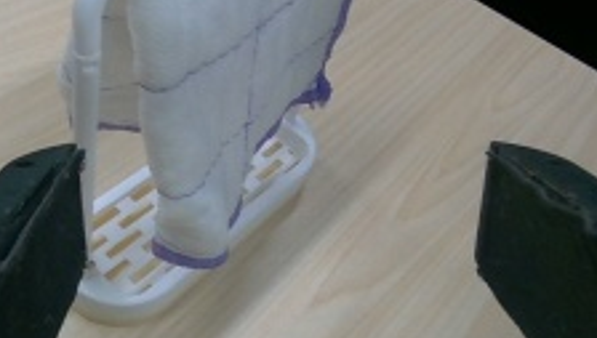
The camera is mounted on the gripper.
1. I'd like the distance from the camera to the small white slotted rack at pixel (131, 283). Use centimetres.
approx. 27.4 cm
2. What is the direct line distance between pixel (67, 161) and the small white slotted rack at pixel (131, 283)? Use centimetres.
approx. 20.3 cm
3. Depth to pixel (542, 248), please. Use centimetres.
approx. 8.5 cm
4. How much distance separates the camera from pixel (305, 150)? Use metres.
approx. 0.343 m
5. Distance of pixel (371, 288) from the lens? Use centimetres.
approx. 32.5 cm
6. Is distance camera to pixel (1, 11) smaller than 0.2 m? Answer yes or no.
no
